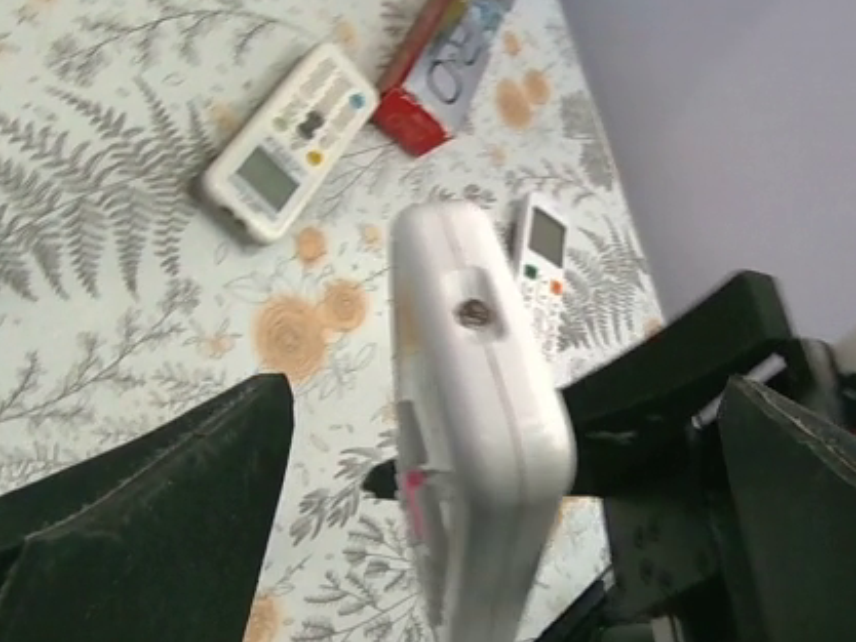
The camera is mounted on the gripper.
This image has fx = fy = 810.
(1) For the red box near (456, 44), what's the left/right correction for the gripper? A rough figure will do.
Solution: Left by 37 mm
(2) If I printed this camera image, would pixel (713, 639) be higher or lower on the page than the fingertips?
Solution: Lower
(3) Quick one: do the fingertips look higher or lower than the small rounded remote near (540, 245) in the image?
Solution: Lower
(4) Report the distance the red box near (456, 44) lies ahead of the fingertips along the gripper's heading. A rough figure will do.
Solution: 370 mm
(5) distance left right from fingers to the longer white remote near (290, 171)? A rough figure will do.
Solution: Left by 117 mm
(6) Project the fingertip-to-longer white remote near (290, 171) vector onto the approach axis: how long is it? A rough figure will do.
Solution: 240 mm
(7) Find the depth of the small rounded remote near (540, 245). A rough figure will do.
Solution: 574 mm
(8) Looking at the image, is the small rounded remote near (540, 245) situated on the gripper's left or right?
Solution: Right
